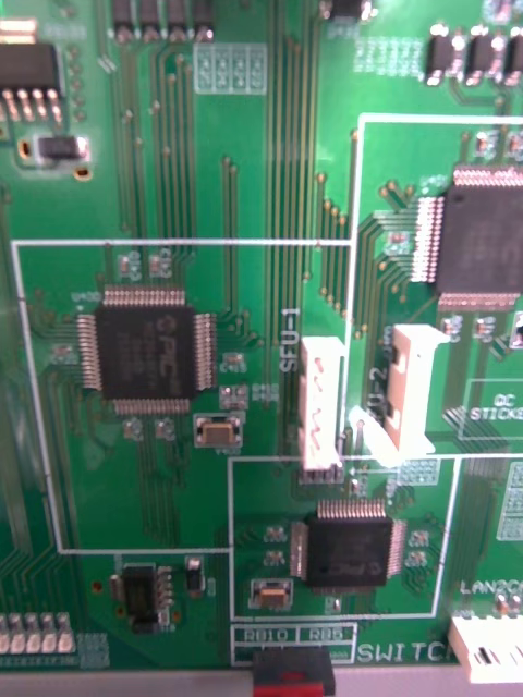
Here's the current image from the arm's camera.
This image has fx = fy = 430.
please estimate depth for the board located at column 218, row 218 1.6 inches.
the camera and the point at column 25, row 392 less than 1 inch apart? Nope.
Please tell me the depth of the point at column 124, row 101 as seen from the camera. 1.5 inches.
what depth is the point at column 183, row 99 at 1.5 inches.
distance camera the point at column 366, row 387 1.8 inches.
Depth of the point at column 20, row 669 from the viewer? 2.2 inches.
